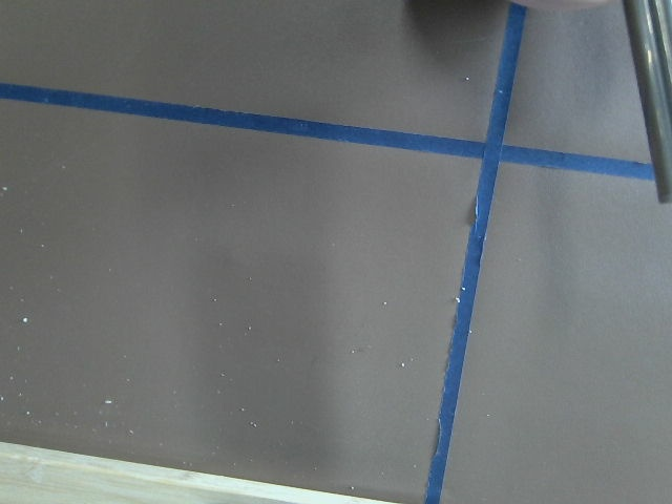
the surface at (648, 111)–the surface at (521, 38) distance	123 millimetres
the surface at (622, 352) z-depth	312 millimetres
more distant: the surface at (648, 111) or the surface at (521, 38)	the surface at (521, 38)
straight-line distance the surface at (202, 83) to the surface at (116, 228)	111 millimetres
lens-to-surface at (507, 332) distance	314 millimetres
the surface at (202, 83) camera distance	308 millimetres
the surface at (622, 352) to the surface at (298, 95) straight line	264 millimetres
